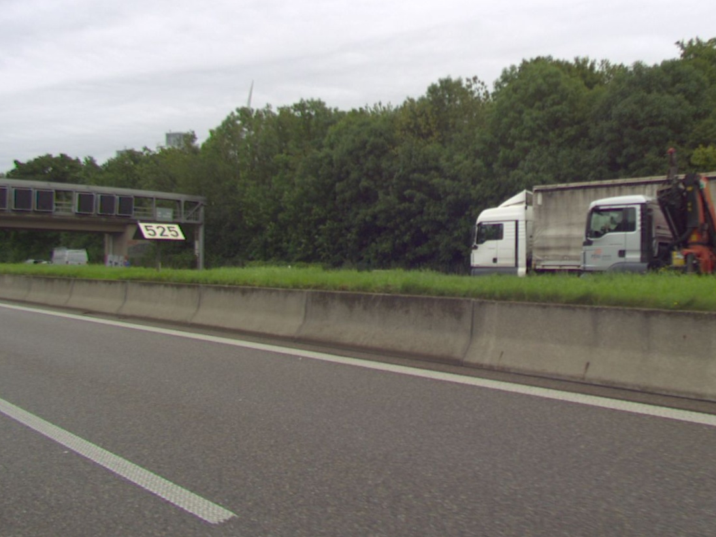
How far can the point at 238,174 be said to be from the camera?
253 ft

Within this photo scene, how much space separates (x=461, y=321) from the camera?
8.25m

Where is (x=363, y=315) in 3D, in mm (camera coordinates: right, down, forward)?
(102, 677, 9685)

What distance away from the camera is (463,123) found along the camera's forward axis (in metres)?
49.1

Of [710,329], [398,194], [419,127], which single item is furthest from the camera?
[419,127]

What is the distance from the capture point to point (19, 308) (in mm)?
20593

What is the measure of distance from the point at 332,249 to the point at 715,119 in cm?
3372

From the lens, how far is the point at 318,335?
33.8 ft

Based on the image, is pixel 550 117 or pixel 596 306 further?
pixel 550 117

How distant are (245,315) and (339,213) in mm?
59810

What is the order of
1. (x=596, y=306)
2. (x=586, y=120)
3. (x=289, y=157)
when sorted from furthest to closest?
(x=289, y=157)
(x=586, y=120)
(x=596, y=306)

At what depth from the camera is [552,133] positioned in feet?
148

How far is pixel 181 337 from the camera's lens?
12.2 meters

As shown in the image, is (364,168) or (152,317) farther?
(364,168)

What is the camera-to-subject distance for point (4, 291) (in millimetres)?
23247

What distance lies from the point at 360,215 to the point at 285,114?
68.5 feet

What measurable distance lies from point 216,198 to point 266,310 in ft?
206

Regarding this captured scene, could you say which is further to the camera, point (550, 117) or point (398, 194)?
point (398, 194)

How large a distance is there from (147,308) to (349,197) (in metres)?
40.8

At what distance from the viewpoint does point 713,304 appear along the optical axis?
6.10m

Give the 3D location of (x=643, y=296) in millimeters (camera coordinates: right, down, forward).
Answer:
(3089, 305, 6743)

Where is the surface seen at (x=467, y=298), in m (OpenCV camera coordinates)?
(1.44, 0.38, 8.45)

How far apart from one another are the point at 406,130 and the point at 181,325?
4692 centimetres
